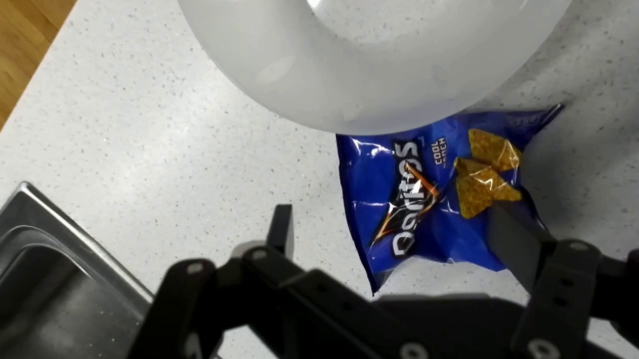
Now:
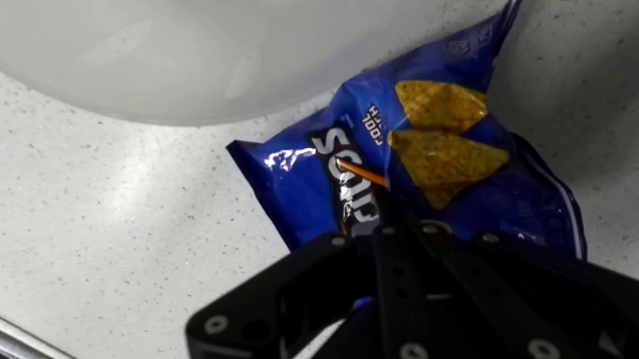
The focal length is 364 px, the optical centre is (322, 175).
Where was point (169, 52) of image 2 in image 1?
[308, 81]
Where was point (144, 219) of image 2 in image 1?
[235, 187]
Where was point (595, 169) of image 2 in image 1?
[572, 213]
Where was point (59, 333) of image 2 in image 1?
[139, 263]
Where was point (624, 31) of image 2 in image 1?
[604, 122]
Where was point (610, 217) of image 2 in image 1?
hidden
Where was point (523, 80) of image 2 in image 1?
[531, 141]
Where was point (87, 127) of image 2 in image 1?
[215, 113]
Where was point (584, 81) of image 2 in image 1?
[573, 149]
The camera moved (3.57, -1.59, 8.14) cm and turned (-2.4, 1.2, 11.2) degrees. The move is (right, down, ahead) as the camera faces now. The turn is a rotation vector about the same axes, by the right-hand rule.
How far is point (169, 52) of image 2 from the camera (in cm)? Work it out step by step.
Match in image 1: (308, 81)
Lens distortion: small
Corrected for the turn = (308, 81) rotated by (2.4, -1.2, -11.2) degrees = (280, 70)
Shift in x = 280 − 169 = 111 px
Pixels from centre = 280 − 322 = -42 px
Depth = (focal length × move right − pixels from centre × move ahead) ÷ shift = (364 × 3.57 − (-42) × 8.14) ÷ 111 = (1299.48 − (-341.88)) ÷ 111 = 1641.36 ÷ 111 = 14.8 cm
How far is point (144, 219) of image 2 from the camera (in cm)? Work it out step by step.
Match in image 1: (235, 187)
Lens distortion: small
Corrected for the turn = (235, 187) rotated by (2.4, -1.2, -11.2) degrees = (230, 189)
Shift in x = 230 − 144 = 86 px
Pixels from centre = 230 − 322 = -92 px
Depth = (focal length × move right − pixels from centre × move ahead) ÷ shift = (364 × 3.57 − (-92) × 8.14) ÷ 86 = (1299.48 − (-748.88)) ÷ 86 = 2048.36 ÷ 86 = 23.8 cm
